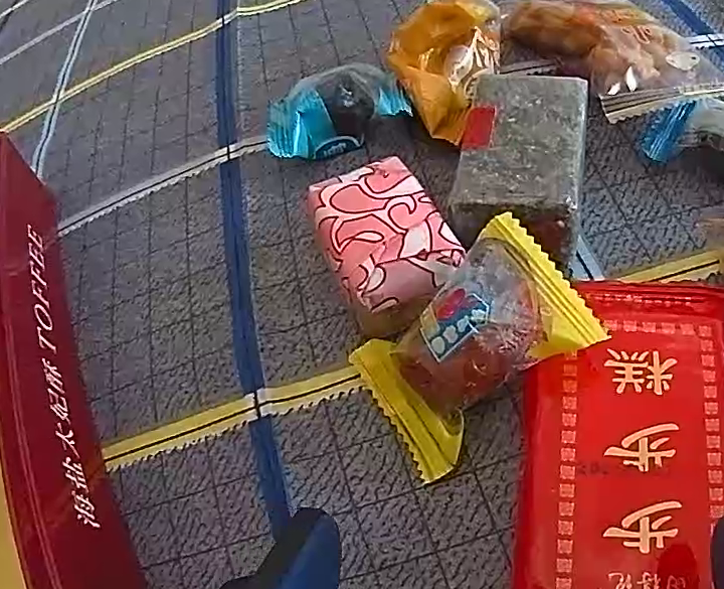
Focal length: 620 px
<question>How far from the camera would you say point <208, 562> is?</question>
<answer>156 millimeters.</answer>
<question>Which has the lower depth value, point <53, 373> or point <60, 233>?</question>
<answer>Point <53, 373>.</answer>
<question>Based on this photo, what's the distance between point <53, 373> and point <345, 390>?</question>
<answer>95 millimeters.</answer>
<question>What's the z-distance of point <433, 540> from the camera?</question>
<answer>145 millimeters.</answer>
